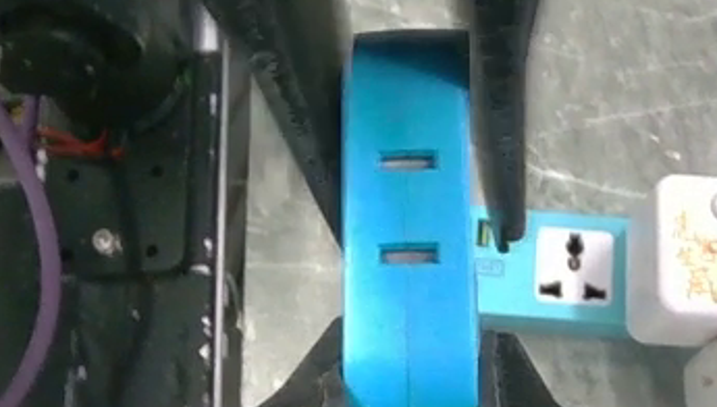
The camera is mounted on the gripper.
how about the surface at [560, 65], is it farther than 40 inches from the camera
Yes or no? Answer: No.
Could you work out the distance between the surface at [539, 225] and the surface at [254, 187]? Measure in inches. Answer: 5.6 inches.
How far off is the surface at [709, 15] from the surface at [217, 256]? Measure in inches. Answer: 11.0 inches.
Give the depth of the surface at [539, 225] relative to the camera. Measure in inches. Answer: 15.7 inches.
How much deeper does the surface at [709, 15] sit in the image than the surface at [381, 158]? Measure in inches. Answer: 13.3 inches.
